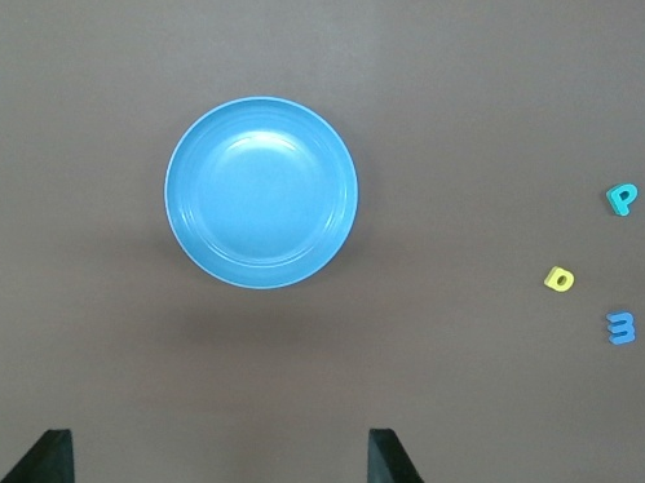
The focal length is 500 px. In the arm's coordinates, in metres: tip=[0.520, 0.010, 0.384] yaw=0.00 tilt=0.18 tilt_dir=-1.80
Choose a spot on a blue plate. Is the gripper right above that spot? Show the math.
Blue plate: pixel (263, 190)
Going straight down, the gripper lands at: (258, 214)
Error right in the image ≈ 0.005 m
Error up in the image ≈ 0.026 m
Image right, in the arm's axes = (cos(yaw), sin(yaw)) = (cos(0.00), sin(0.00)) = (1.000, 0.000)
Image up, in the arm's axes = (-sin(yaw), cos(yaw)) = (0.000, 1.000)
Move = error right * image right + error up * image up = 0.005 * (1.000, 0.000) + 0.026 * (0.000, 1.000) = (0.005, 0.026) m
New position = tip + move = (0.520, 0.010) + (0.005, 0.026) = (0.525, 0.036) m
Distance to move = sqrt(0.005^2 + 0.026^2) = 0.026 m
Lined up (within 0.02 m)? 0.026 >= 0.02, so no
